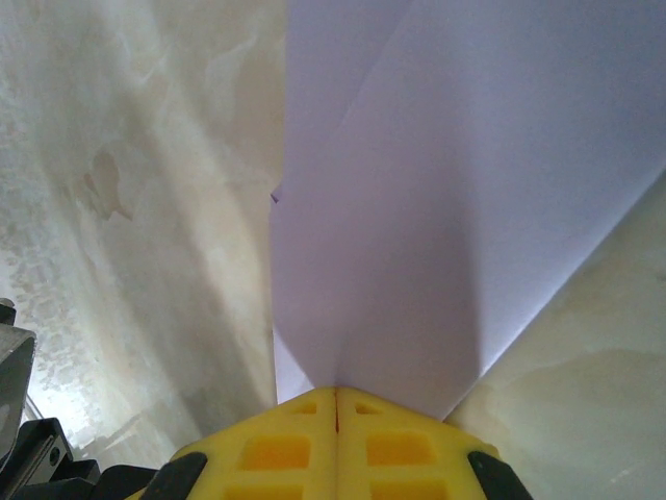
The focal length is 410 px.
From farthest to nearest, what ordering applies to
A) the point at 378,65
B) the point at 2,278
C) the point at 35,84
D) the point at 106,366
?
the point at 2,278, the point at 106,366, the point at 35,84, the point at 378,65

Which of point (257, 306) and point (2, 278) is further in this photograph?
point (2, 278)

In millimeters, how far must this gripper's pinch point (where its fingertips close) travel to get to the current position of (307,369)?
12

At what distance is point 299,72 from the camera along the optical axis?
0.255 ft

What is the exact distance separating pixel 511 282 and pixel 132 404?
0.217m

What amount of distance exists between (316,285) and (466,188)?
4.1 cm

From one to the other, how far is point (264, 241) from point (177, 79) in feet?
0.164

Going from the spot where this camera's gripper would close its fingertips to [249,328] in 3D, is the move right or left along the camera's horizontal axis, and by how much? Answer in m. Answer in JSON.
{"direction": "left", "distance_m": 0.024}

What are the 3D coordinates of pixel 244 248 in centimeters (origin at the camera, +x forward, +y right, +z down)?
(10.5, -2.3, -0.2)

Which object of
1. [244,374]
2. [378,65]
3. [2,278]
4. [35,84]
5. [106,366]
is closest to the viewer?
[378,65]

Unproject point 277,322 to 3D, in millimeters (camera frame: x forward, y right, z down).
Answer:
(103, -14, 17)

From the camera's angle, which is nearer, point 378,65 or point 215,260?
point 378,65

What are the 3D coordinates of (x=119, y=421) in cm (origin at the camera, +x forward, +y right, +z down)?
(24.4, -12.9, 10.0)

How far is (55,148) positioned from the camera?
194mm

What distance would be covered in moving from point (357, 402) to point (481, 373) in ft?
0.086

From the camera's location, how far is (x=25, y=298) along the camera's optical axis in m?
0.368

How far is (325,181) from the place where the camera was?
8.0cm

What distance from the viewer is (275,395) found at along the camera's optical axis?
11.3 cm

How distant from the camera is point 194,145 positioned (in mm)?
109

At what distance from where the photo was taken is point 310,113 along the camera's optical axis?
7.8cm

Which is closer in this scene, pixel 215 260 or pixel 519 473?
pixel 519 473

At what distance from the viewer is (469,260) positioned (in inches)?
2.51

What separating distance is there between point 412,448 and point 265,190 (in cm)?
6.1

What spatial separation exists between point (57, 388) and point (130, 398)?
218 mm

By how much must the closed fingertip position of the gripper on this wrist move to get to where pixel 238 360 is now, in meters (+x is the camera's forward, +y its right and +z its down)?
(0.029, -0.029, -0.003)

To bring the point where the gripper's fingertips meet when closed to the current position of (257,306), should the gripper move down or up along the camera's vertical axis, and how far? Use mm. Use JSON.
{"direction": "up", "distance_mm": 22}

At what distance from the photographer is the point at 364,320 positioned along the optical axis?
0.270 feet
